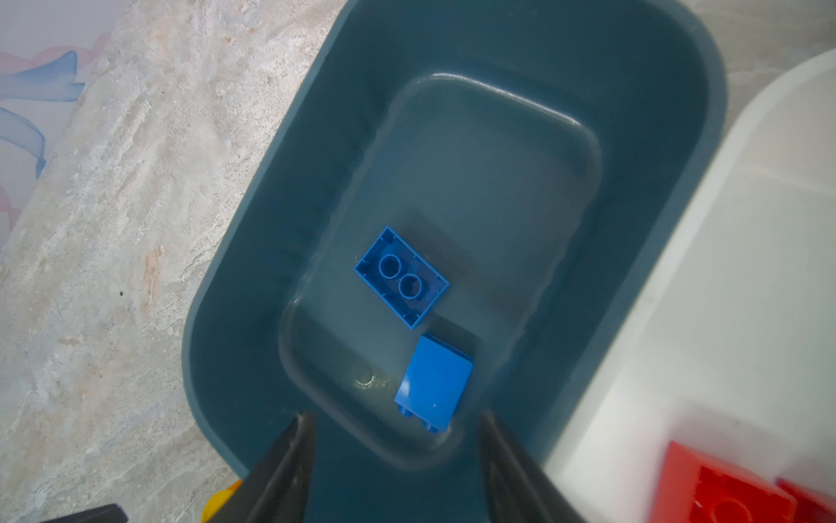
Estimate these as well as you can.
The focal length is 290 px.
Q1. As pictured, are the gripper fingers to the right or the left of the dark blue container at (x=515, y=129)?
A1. left

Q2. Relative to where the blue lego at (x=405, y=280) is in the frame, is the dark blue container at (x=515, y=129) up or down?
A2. up

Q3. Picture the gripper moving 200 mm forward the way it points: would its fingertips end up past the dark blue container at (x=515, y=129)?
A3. yes

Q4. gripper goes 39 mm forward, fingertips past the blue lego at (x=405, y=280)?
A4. no

